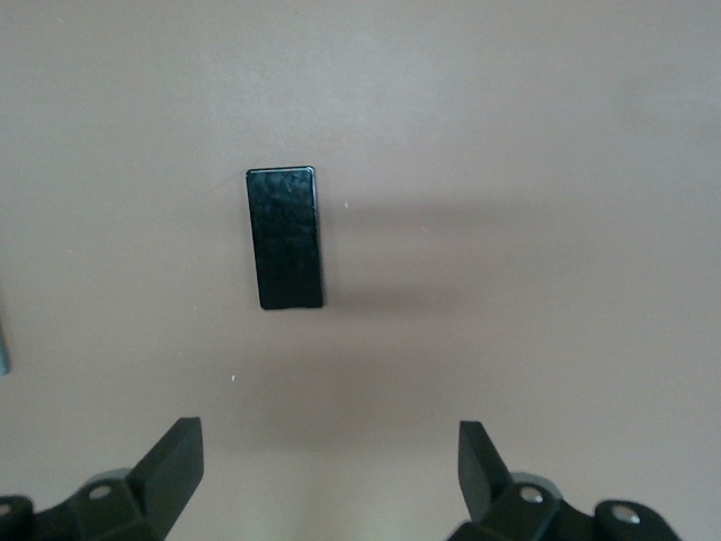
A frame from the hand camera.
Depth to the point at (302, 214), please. 464 mm
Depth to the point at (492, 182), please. 466 mm
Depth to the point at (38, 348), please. 510 mm
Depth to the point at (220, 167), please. 458 mm
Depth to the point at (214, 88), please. 437 mm
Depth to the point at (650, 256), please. 491 mm
